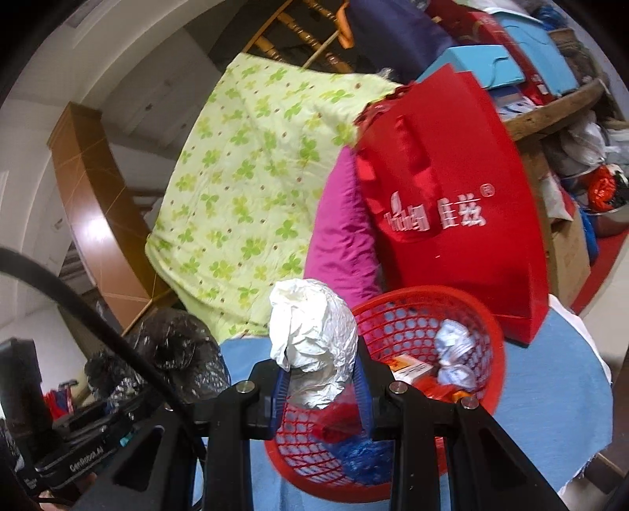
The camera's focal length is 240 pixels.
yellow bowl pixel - no yellow bowl in this image
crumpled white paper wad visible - Y
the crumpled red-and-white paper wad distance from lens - not found
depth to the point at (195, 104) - 232.8 cm
